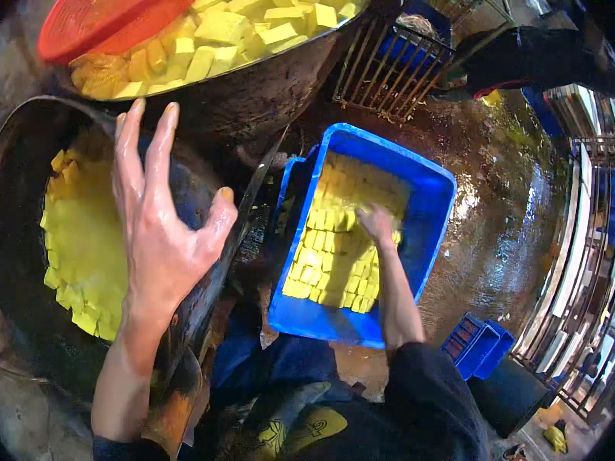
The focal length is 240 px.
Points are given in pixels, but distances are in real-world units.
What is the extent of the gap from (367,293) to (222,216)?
0.608 m

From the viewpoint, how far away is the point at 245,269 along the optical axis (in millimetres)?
1185

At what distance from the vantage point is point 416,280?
58.5 centimetres

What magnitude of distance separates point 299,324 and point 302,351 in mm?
76

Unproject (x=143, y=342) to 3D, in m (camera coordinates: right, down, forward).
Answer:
(-0.133, 0.093, 0.144)

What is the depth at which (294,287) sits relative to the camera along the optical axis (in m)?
0.664

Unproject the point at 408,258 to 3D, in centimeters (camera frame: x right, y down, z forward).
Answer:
(29.2, 8.0, 63.7)

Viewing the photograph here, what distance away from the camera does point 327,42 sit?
0.219 meters

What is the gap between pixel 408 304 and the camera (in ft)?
1.296

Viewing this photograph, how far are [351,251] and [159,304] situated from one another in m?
0.572

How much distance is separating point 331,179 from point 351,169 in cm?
6.5

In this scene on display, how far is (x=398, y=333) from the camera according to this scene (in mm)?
372

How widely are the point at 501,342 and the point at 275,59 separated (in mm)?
2226

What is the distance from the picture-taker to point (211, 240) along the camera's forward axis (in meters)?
0.164

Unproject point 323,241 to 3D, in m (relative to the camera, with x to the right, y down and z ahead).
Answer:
(0.046, 0.030, 0.656)

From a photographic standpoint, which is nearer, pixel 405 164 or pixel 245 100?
pixel 245 100

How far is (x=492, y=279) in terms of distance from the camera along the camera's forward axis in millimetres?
1462

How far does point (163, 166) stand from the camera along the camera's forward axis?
143mm

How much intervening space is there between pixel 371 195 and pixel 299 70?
1.523 ft
